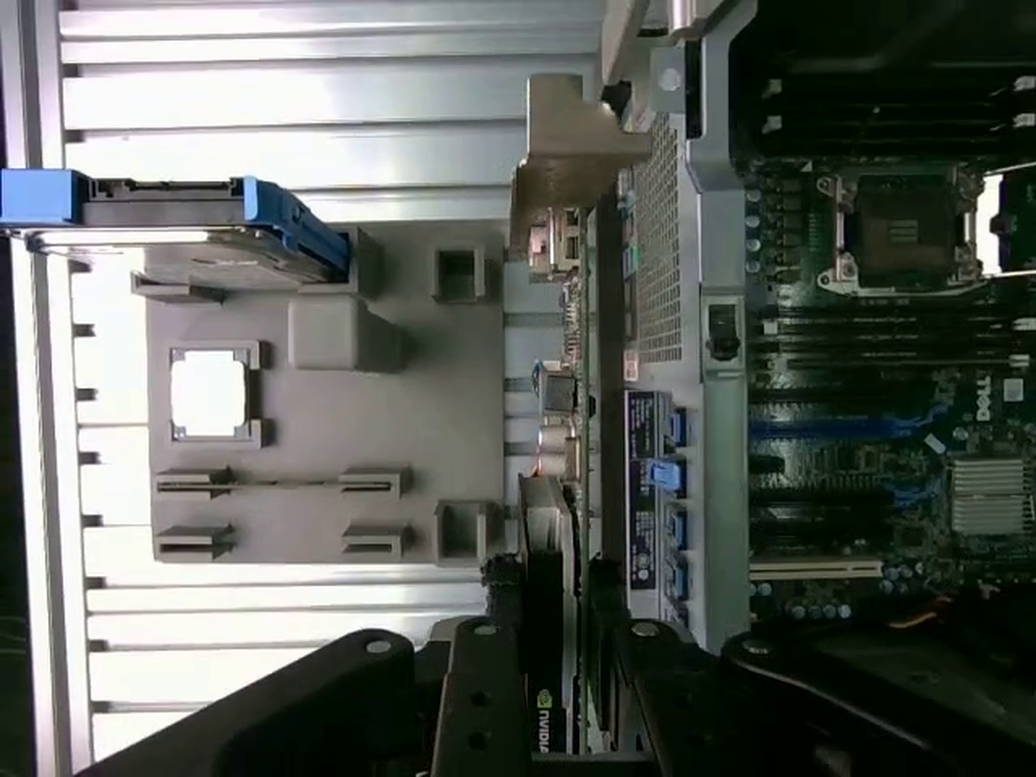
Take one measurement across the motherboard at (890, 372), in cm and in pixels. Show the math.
Physical span: about 25.3 cm
Edges: (890, 165), (890, 596)
Span in the image = 596 - 165 = 431 px
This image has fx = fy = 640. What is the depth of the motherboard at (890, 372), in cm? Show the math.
Distance from the camera = focal length * physical span / span in the image = 640 * 25.3 / 431 = 37.6 cm
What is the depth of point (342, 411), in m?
0.391
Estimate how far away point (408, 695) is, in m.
0.098
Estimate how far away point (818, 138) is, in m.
0.368
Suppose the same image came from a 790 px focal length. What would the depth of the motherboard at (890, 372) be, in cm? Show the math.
Distance from the camera = focal length * physical span / span in the image = 790 * 25.3 / 431 = 46.4 cm
